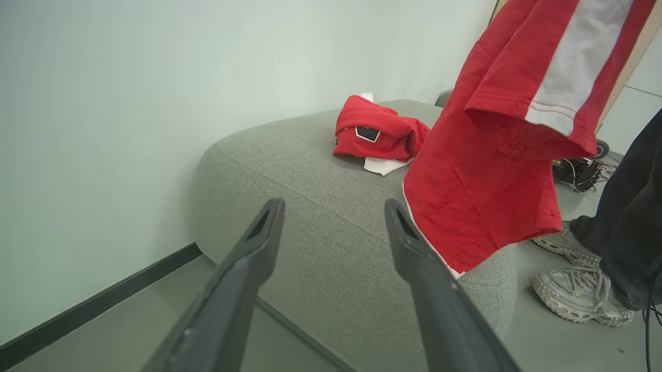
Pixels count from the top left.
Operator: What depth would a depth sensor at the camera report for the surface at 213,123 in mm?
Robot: 500 mm.
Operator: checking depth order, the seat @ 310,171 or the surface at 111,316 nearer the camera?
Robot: The nearer one is the seat @ 310,171.
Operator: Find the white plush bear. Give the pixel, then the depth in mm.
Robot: There isn't a white plush bear in this view.
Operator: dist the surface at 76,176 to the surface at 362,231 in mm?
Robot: approx 421 mm
